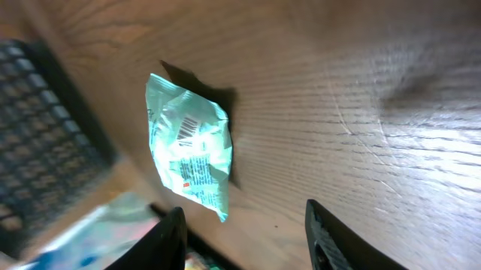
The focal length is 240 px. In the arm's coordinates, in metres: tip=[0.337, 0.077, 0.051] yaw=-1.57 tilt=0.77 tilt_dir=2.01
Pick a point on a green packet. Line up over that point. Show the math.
Green packet: at (189, 136)
Where the gripper would land: (317, 139)
Error right in the image ≈ -0.081 m
Error up in the image ≈ -0.030 m
Image right, in the arm's axes = (cos(yaw), sin(yaw)) = (cos(-1.57), sin(-1.57)) = (0.001, -1.000)
Image up, in the arm's axes = (-sin(yaw), cos(yaw)) = (1.000, 0.001)
Move = error right × image right + error up × image up = -0.081 × (0.001, -1.000) + (-0.030) × (1.000, 0.001) = (-0.030, 0.081) m
Target = tip + move = (0.337, 0.077) + (-0.030, 0.081) = (0.307, 0.158) m
Length of the move = √((-0.030)² + 0.081²) = 0.086 m
Lined up already (within 0.02 m)? 0.086 ≥ 0.02, so no
